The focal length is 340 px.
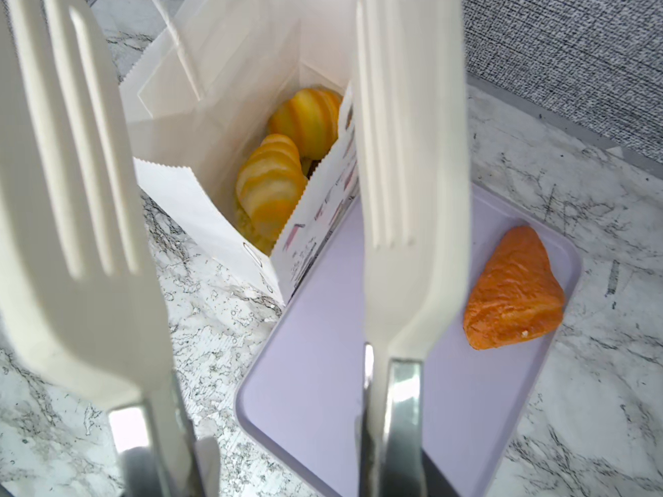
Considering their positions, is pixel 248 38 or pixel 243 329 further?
pixel 243 329

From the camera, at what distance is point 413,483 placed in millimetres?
64

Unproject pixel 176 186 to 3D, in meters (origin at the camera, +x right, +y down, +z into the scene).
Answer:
(-0.081, -0.030, 0.168)

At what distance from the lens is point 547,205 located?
467mm

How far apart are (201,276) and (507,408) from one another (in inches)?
14.80

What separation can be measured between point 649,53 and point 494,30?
16.2cm

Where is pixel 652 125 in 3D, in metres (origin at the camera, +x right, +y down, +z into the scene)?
(0.402, -0.146, 0.481)

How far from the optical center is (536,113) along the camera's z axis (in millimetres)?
515

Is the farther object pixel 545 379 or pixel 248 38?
pixel 545 379

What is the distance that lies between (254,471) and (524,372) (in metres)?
0.317

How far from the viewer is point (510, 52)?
0.484 metres

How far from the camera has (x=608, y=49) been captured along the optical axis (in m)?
0.435

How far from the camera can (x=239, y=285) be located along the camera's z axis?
1.341 feet

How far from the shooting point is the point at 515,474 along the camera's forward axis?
389 millimetres

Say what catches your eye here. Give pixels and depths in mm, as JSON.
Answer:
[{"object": "lilac tray", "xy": [320, 399], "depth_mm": 384}]

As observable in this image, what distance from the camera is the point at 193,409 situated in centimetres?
37.3

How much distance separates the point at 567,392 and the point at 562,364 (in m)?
0.028

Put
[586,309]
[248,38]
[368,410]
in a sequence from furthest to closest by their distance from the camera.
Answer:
1. [586,309]
2. [248,38]
3. [368,410]
